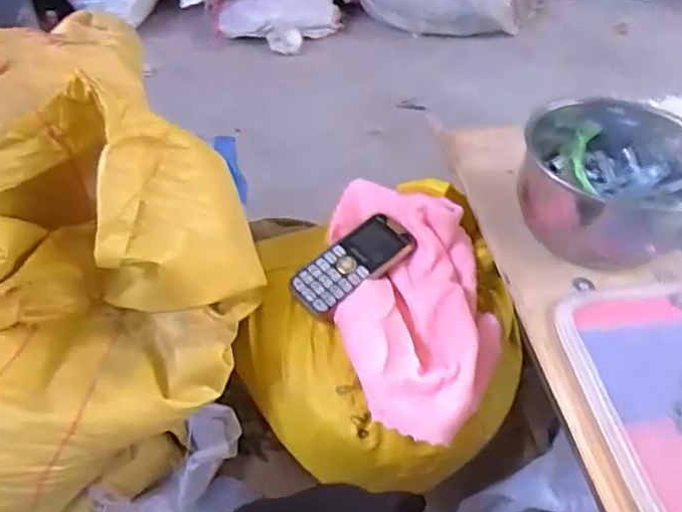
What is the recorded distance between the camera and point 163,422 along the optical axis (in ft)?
1.634

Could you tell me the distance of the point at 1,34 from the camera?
693 mm

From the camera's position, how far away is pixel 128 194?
1.541ft

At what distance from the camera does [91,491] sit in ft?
1.849

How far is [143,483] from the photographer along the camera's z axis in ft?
1.980

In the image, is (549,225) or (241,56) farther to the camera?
(241,56)

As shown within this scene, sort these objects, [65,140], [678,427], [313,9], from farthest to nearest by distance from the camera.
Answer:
[313,9], [65,140], [678,427]

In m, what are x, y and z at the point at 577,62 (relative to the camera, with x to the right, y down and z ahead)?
(0.761, -0.620, 1.896)

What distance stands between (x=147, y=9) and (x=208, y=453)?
1.608m

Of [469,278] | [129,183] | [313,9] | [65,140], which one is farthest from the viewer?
[313,9]

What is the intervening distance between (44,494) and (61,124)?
12.36 inches

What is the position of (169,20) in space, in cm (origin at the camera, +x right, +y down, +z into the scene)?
(-51.9, -71.2, 181.2)

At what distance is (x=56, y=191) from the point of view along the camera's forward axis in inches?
22.91

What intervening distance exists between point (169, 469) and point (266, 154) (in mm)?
1166

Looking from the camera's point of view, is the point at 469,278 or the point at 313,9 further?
the point at 313,9

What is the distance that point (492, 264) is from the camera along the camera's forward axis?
59.5 cm

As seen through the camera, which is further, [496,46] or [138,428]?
[496,46]

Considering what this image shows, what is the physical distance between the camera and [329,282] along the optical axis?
1.850 ft

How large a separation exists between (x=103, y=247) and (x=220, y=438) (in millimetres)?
244

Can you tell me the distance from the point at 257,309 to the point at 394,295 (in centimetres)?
14.3

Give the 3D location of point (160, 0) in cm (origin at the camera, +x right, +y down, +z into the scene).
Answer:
(-54.6, -77.2, 181.1)

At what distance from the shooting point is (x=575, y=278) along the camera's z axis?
522mm

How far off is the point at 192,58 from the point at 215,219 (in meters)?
1.355
